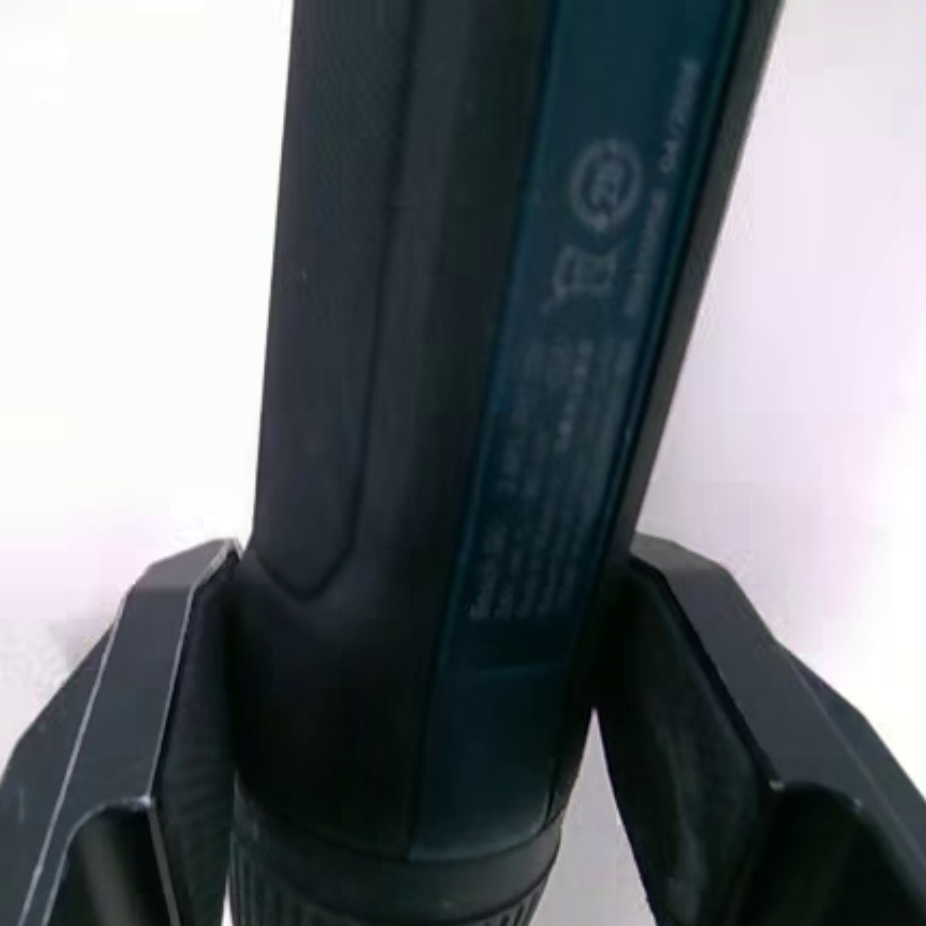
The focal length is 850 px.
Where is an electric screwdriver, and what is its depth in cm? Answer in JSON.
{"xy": [501, 172], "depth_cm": 5.5}
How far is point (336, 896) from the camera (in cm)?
8.0
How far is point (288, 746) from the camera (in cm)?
7.7
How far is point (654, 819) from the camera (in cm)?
7.4
